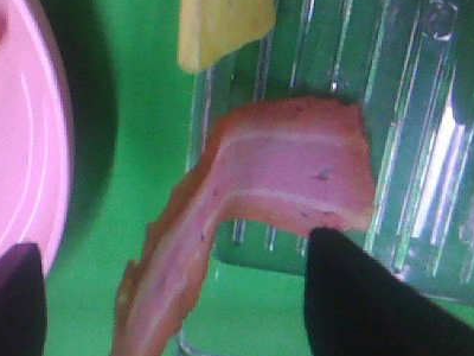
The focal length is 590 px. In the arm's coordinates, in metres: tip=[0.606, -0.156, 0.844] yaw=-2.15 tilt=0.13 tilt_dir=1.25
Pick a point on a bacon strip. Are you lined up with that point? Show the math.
Bacon strip: at (286, 164)
Spot straight below the gripper: (196, 245)
Offset right in the picture ≈ 0.025 m
Offset up in the picture ≈ -0.002 m
Picture right, in the arm's axes = (cos(yaw), sin(yaw)) = (cos(-2.15), sin(-2.15)) = (-0.547, -0.837)
Picture up, in the arm's axes = (-sin(yaw), cos(yaw)) = (0.837, -0.547)
Move = offset right × picture right + offset up × picture up = 0.025 × (-0.547, -0.837) + (-0.002) × (0.837, -0.547) = (-0.015, -0.020) m
Target = tip + move = (0.606, -0.156) + (-0.015, -0.020) = (0.591, -0.176) m
Length of the move = √((-0.015)² + (-0.020)²) = 0.025 m
Lined up (within 0.02 m)? 0.025 ≥ 0.02, so no
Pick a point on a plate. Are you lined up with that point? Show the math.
Plate: at (4, 188)
Spot straight below the gripper: (196, 245)
Offset right in the picture ≈ -0.071 m
Offset up in the picture ≈ -0.024 m, after correcting for the viewing angle (in raw pixels, the point is above the landing spot)
Picture right, in the arm's axes = (cos(yaw), sin(yaw)) = (cos(-2.15), sin(-2.15)) = (-0.547, -0.837)
Picture up, in the arm's axes = (-sin(yaw), cos(yaw)) = (0.837, -0.547)
Move = offset right × picture right + offset up × picture up = -0.071 × (-0.547, -0.837) + (-0.024) × (0.837, -0.547) = (0.019, 0.073) m
Target = tip + move = (0.606, -0.156) + (0.019, 0.073) = (0.625, -0.083) m
Length of the move = √(0.019² + 0.073²) = 0.075 m
Lined up (within 0.02 m)? 0.075 ≥ 0.02, so no
